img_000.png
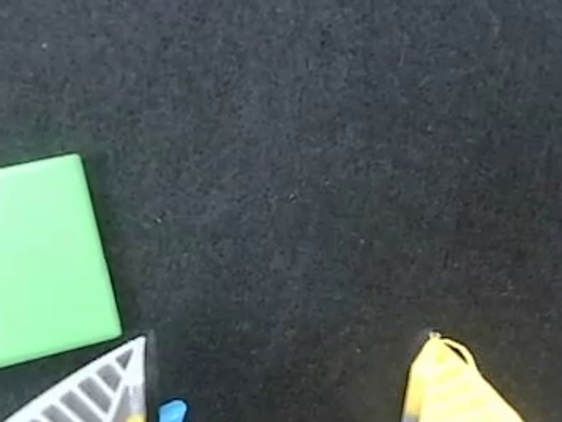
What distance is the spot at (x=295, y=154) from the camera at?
roughly 150 mm
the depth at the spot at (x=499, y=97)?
roughly 165 mm
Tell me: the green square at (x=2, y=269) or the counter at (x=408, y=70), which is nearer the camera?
the green square
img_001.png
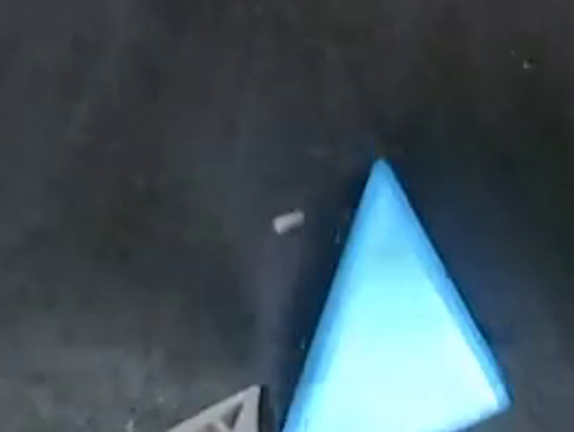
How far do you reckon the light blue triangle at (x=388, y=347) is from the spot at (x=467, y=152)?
roughly 25 mm
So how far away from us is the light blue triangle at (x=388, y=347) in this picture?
roughly 121 mm
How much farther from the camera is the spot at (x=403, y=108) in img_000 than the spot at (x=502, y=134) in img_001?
40 mm
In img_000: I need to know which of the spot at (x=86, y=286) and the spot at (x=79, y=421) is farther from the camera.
the spot at (x=86, y=286)
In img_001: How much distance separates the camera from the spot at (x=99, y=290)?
roughly 124 mm
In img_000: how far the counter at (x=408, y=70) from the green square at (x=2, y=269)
roughly 93 mm
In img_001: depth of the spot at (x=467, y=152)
roughly 119 mm
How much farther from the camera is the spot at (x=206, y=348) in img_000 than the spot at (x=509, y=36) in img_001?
25 mm
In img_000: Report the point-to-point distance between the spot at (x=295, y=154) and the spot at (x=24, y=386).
roughly 71 mm
